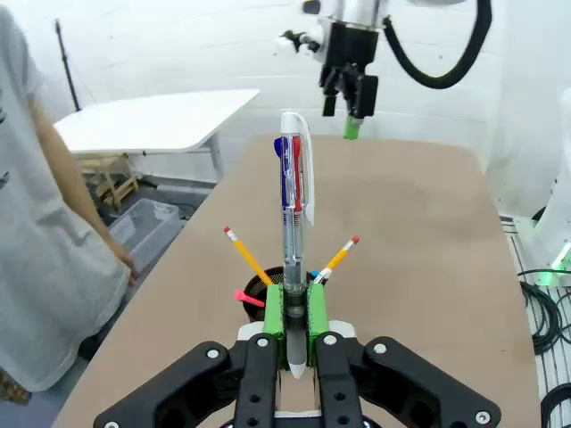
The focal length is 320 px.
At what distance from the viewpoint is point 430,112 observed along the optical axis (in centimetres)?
155.9

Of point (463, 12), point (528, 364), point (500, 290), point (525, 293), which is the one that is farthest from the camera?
point (463, 12)

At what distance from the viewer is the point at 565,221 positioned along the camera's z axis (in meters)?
0.50

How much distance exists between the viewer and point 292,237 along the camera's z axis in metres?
0.13

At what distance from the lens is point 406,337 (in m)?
0.37

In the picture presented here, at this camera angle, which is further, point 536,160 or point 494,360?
point 536,160

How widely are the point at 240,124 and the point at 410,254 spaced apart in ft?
5.67

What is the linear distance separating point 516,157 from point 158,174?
100.46 inches

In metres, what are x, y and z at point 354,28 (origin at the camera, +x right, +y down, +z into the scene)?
(0.098, -0.268, 0.395)

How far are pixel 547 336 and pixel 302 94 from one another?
1.66 m

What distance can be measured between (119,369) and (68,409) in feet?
0.34

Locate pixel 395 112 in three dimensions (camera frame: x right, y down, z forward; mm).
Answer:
(603, -577, 1631)

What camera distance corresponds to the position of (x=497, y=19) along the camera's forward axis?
1.10m

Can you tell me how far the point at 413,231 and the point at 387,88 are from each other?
4.289ft

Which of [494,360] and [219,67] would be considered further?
[219,67]

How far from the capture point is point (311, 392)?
330mm

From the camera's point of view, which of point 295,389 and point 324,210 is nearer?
point 295,389

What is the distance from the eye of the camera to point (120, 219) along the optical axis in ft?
6.38

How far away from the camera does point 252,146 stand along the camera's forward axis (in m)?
0.83

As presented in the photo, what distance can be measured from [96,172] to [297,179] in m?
2.69

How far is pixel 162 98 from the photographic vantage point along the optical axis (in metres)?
1.41

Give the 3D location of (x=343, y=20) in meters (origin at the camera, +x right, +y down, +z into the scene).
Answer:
(0.083, -0.283, 0.398)

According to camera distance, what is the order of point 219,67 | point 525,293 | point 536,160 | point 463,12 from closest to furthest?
point 525,293
point 463,12
point 536,160
point 219,67
